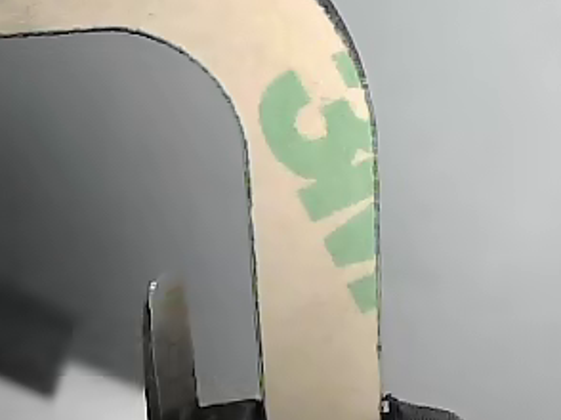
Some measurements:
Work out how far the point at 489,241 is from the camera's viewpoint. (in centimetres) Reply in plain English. Looking through the camera, the point at 489,241 is about 24.5 cm away.
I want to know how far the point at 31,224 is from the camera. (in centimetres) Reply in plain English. Looking through the camera, the point at 31,224 is about 24.1 cm away.
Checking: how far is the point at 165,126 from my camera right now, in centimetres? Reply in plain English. The depth of the point at 165,126 is 23.8 cm.
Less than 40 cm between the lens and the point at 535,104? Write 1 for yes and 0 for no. 1
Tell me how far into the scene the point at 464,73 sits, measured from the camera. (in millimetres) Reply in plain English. Relative to the camera, the point at 464,73 sits at a depth of 239 mm.
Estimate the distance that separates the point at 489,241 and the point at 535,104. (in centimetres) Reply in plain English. The distance separating the point at 489,241 and the point at 535,104 is roughly 2.7 cm.
